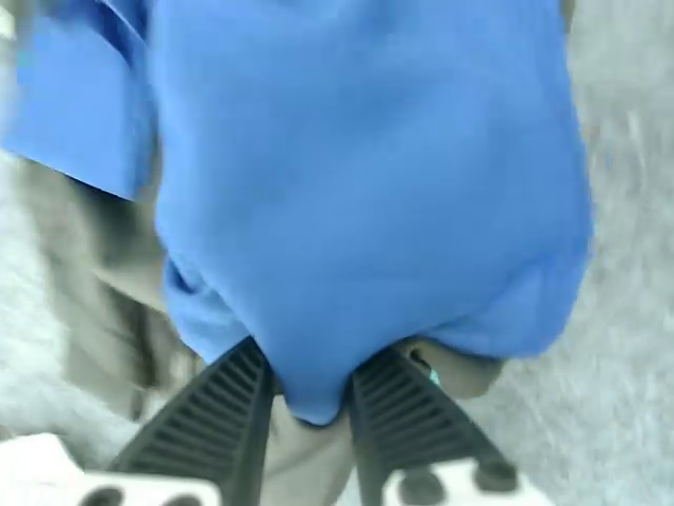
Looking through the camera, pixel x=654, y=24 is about 21.7 centimetres away.
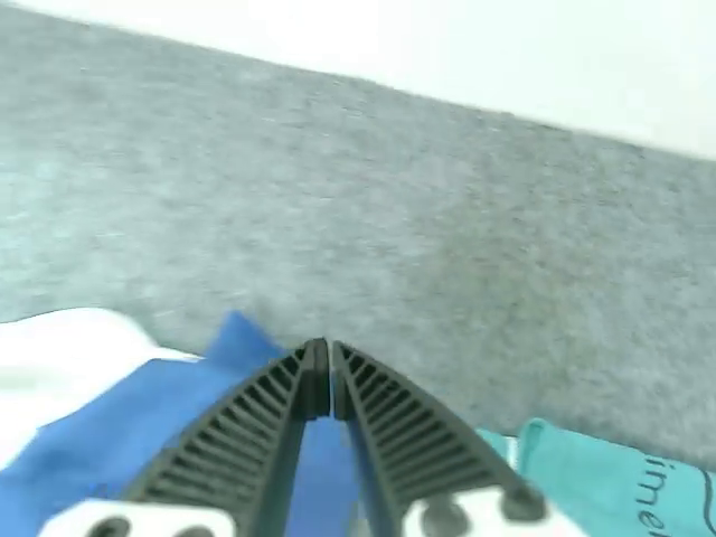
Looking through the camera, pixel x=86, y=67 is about 35.1 centimetres away.
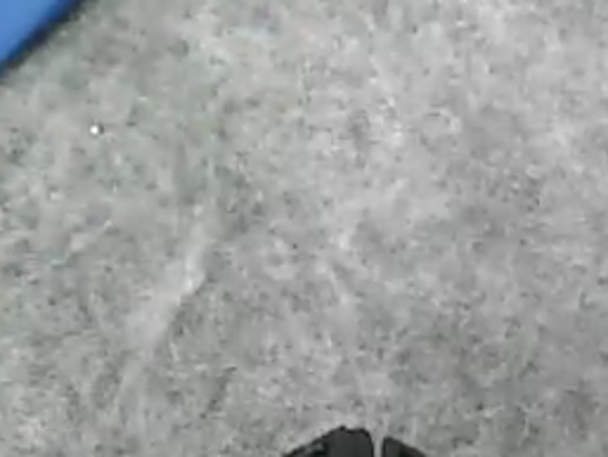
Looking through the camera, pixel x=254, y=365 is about 14.8 centimetres away.
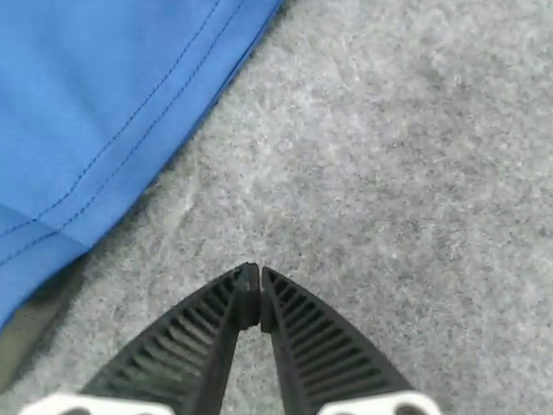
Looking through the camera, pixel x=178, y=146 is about 15.2 centimetres away.
